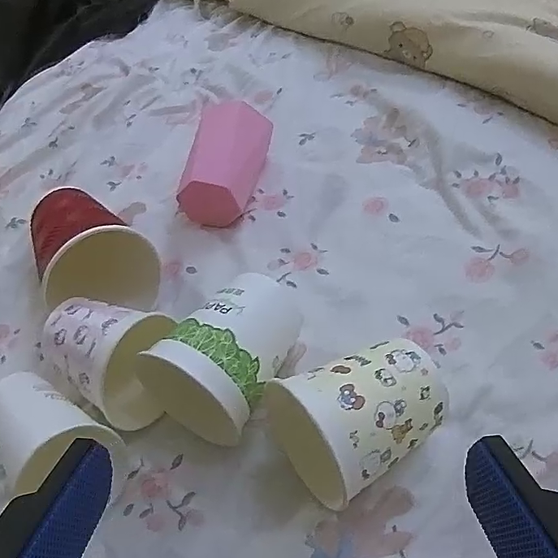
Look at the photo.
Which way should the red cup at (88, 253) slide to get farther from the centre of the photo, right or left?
Left.

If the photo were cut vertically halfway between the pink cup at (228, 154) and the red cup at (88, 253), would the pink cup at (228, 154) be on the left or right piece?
Right.

